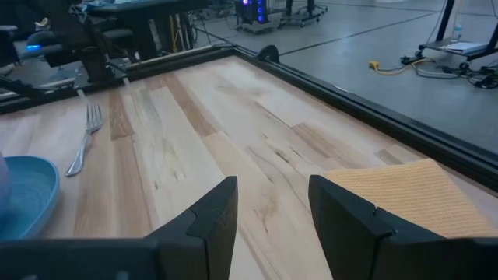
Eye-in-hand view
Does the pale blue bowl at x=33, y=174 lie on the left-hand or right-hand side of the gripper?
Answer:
Left
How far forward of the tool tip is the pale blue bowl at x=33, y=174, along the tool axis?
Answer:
20.3 centimeters
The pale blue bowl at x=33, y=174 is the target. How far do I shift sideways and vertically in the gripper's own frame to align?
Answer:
Left: 30.2 centimeters and down: 10.4 centimeters
